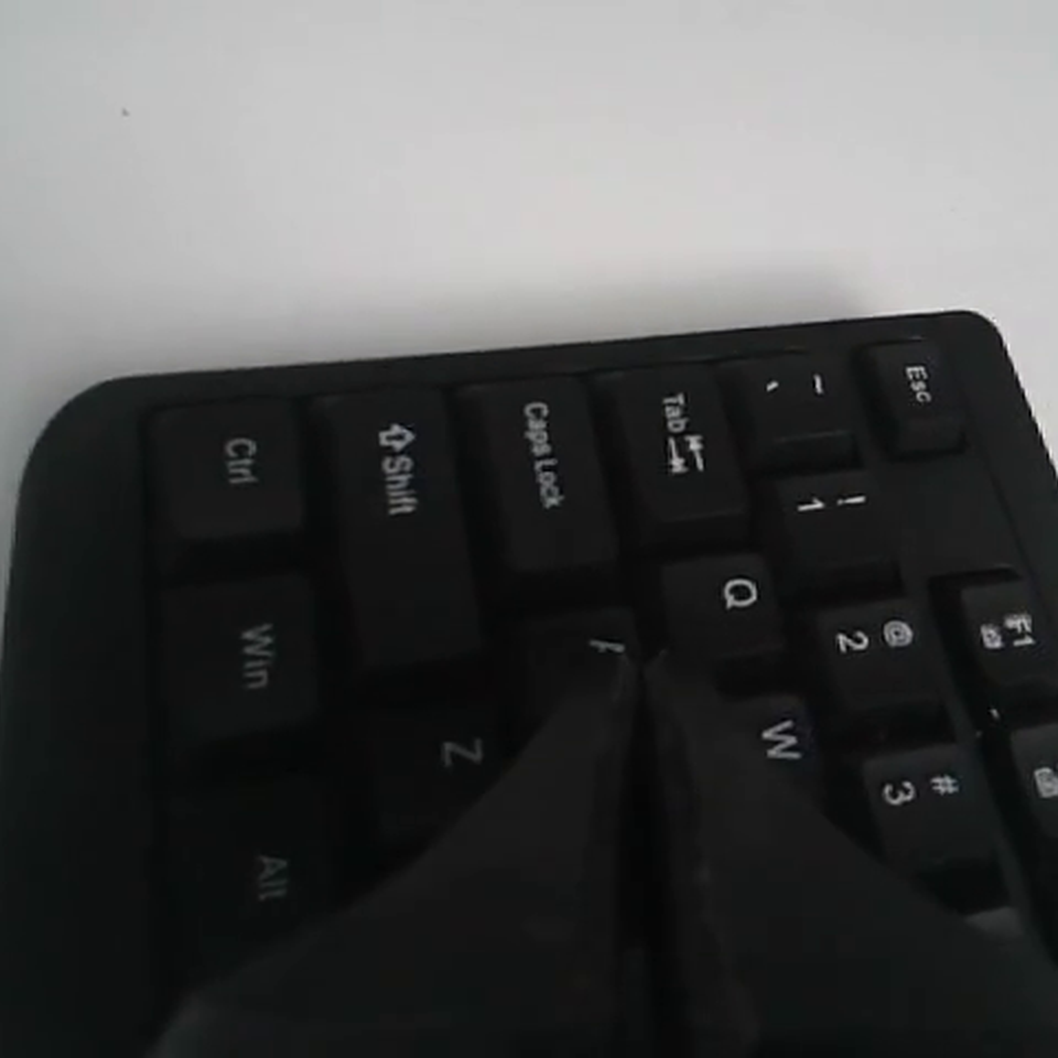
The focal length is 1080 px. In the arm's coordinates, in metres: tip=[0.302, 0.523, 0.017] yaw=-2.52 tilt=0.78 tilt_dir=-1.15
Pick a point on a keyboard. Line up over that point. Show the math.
Keyboard: pixel (309, 589)
Where the gripper would land: (594, 815)
Offset right in the image ≈ -0.038 m
Offset up in the image ≈ 0.022 m
Image right, in the arm's axes = (cos(yaw), sin(yaw)) = (cos(-2.52), sin(-2.52)) = (-0.813, -0.582)
Image up, in the arm's axes = (-sin(yaw), cos(yaw)) = (0.582, -0.813)
Move = offset right · image right + offset up · image up = -0.038 · (-0.813, -0.582) + 0.022 · (0.582, -0.813) = (0.044, 0.004) m
Goal = tip + move = (0.302, 0.523) + (0.044, 0.004) = (0.346, 0.527) m
Distance to move = √(0.044² + 0.004²) = 0.044 m
Already lined up (within 0.02 m)? 0.044 ≥ 0.02, so no
